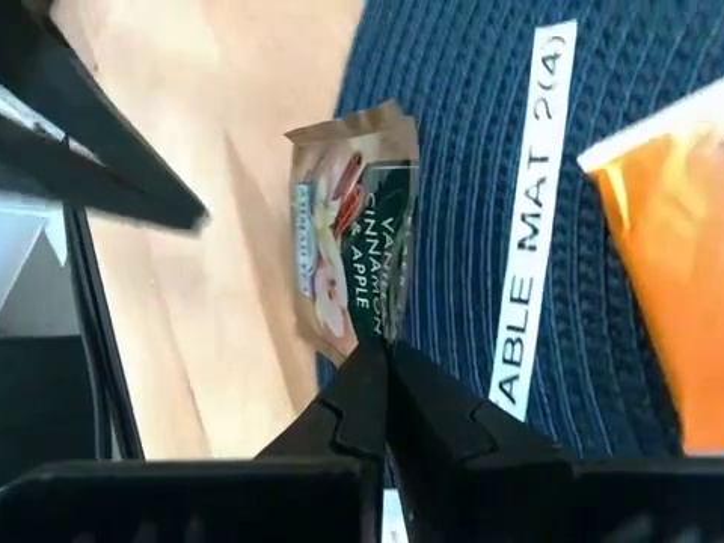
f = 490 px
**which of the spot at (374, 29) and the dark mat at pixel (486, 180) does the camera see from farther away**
the spot at (374, 29)

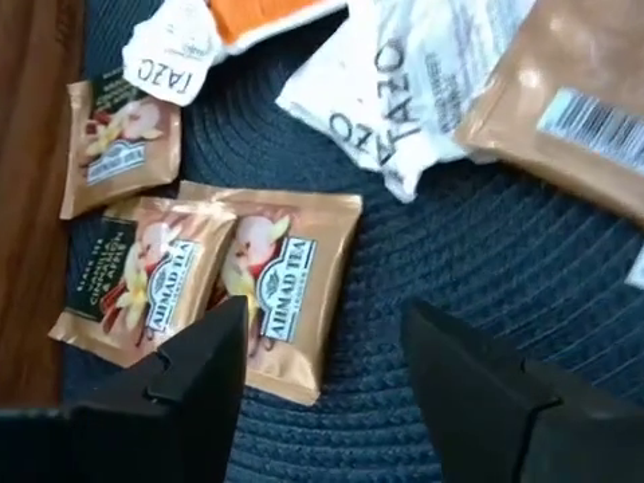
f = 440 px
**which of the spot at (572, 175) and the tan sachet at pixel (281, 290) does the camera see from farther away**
the tan sachet at pixel (281, 290)

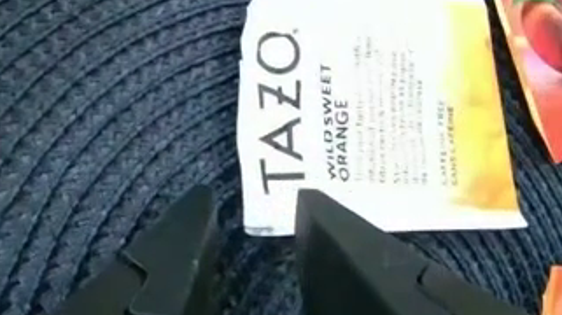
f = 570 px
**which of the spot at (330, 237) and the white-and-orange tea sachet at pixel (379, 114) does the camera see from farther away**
the white-and-orange tea sachet at pixel (379, 114)

